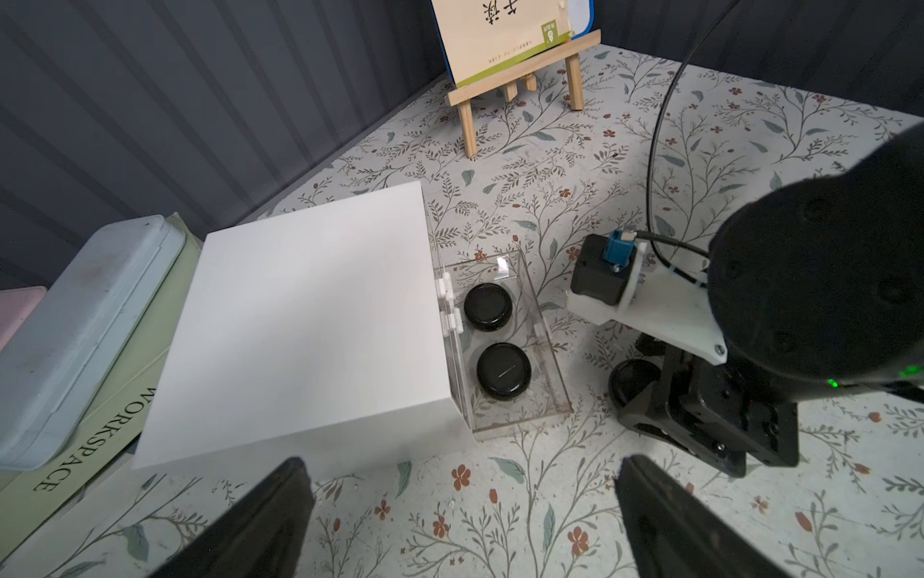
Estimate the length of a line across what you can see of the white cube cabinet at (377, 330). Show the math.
Real size ≈ 29.4 cm
Edges: (158, 386), (531, 292)
Size in pixels = √((531 − 158)² + (386 − 292)²) = 385 px
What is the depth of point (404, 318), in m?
0.182
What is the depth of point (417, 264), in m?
0.200
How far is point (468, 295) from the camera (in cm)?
33.2
